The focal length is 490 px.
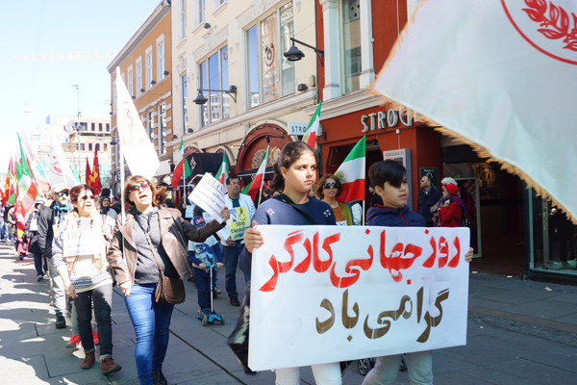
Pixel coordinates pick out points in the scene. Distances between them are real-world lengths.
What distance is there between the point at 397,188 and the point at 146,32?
29078 mm

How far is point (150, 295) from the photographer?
3975mm

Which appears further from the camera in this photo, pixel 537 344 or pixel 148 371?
pixel 537 344

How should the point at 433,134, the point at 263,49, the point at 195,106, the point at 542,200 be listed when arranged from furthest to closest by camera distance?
the point at 195,106 → the point at 263,49 → the point at 433,134 → the point at 542,200

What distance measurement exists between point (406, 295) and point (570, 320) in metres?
4.16

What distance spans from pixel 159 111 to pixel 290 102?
589 inches

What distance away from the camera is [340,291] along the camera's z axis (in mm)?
2816

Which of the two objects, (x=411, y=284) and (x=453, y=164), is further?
(x=453, y=164)

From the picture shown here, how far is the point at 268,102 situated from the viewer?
16.2 meters

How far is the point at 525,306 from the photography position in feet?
22.4

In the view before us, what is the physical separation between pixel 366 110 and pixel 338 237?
9370mm

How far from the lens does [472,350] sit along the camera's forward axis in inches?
197

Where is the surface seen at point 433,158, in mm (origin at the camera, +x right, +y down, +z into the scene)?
(3197, -754, 10789)

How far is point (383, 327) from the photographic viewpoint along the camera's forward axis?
2.92 metres

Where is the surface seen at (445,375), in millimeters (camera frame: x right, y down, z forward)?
(1382, 1610, 4293)

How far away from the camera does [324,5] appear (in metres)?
13.1

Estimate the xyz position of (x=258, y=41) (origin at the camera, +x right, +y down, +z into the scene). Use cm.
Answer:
(-106, -525, 1703)

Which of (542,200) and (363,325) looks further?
(542,200)

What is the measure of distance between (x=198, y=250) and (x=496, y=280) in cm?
541

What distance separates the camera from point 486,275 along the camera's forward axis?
9.30 m

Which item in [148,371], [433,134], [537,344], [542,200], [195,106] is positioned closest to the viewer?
[148,371]

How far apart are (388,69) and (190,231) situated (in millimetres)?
2885

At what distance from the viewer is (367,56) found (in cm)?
1172
